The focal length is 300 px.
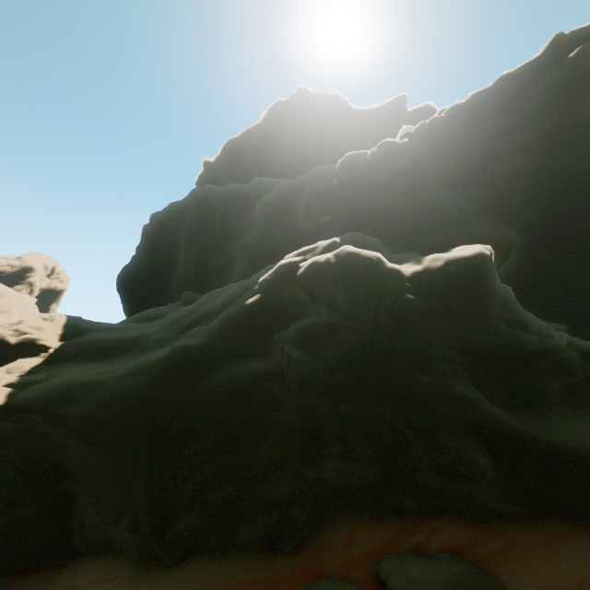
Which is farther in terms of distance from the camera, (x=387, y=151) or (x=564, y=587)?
(x=387, y=151)

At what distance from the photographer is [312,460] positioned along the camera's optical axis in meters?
9.04

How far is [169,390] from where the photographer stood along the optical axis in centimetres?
883

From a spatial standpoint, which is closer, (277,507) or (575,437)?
(575,437)

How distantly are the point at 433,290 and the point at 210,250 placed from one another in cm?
2245

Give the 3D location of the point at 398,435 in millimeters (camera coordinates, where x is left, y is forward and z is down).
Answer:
(-3057, 8695, 4144)

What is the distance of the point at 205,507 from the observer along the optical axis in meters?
8.52

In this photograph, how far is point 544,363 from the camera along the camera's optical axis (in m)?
7.85

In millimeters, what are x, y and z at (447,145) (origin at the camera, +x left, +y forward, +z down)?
(-9463, 18297, -9291)

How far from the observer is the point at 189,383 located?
9.05 m

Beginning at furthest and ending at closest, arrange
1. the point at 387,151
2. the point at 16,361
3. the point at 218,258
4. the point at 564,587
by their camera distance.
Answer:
the point at 218,258 → the point at 387,151 → the point at 16,361 → the point at 564,587

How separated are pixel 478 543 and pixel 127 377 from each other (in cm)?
1094

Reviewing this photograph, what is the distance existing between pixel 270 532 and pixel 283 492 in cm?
114

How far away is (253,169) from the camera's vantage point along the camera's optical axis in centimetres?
4456

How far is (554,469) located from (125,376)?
40.0 ft

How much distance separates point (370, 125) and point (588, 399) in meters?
48.5

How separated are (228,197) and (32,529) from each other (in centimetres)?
2563

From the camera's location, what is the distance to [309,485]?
28.2 feet

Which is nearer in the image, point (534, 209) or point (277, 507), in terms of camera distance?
point (277, 507)

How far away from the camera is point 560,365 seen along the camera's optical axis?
8.04 m

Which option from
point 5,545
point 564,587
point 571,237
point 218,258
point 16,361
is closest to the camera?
point 564,587

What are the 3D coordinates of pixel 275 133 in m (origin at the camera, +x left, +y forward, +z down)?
(2.97, 44.22, -24.25)

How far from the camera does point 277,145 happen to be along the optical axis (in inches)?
1758
